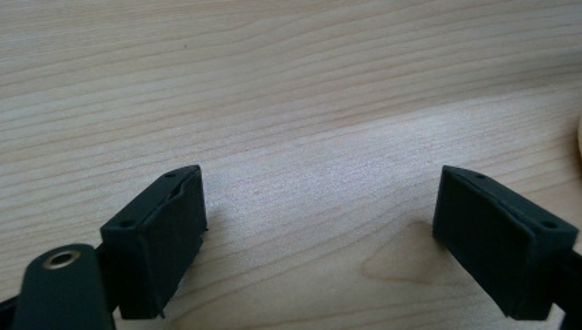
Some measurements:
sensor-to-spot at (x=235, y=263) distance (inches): 3.8
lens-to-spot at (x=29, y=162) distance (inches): 4.5
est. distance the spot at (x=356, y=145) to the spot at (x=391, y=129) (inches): 0.7
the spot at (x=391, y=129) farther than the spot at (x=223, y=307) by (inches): 1.2
